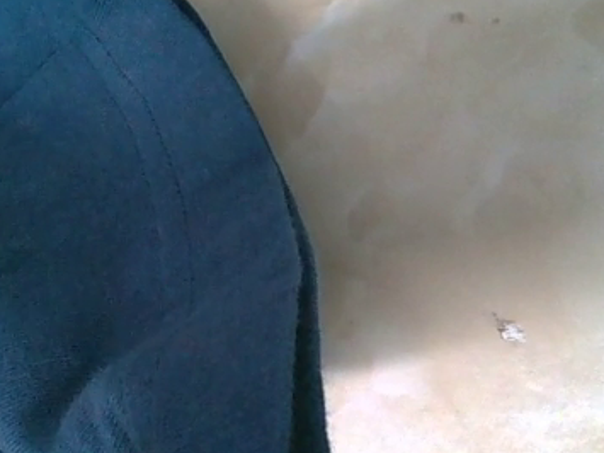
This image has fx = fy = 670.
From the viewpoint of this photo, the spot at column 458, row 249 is 13.5 centimeters away.
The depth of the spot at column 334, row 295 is 14.7 centimeters.
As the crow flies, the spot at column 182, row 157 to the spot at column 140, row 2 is 3.3 centimeters.
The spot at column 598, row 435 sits 12.8 centimeters from the camera.
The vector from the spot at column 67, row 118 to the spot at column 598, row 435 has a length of 12.2 centimeters.
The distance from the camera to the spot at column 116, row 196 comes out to 13.4 centimeters.
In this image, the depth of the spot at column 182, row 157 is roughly 13.0 centimeters.
